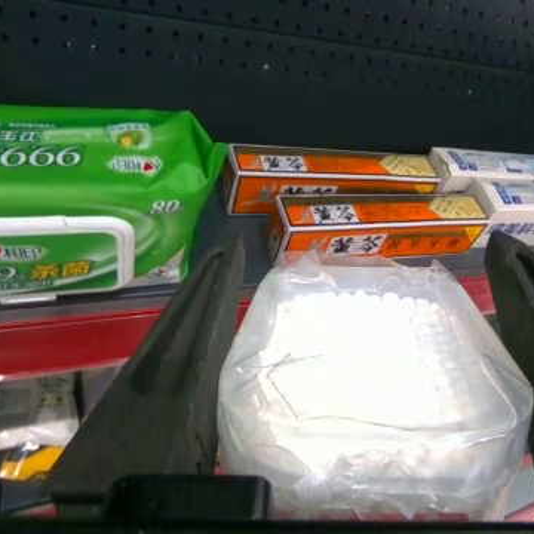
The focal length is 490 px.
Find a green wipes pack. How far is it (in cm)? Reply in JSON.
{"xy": [24, 202], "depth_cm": 23.2}
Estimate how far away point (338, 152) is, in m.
0.414
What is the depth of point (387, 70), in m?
0.592
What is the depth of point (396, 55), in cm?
58.3
